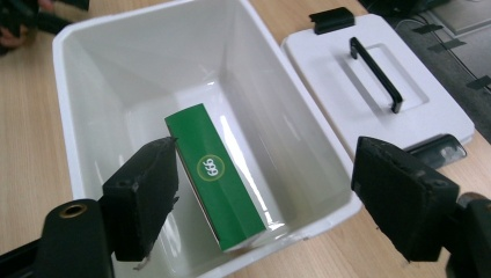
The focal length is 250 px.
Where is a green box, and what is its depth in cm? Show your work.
Pixel: (222, 195)
Edge pixels: (179, 111), (246, 243)
Size in the image = sqrt((246 - 179)^2 + (243 - 111)^2) = 148 px
Real size ≈ 9.3 cm
Distance = focal length * real size / size in the image = 250 * 9.3 / 148 = 15.7 cm
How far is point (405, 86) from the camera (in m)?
0.34
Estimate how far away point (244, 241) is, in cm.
13.5
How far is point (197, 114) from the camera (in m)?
0.17
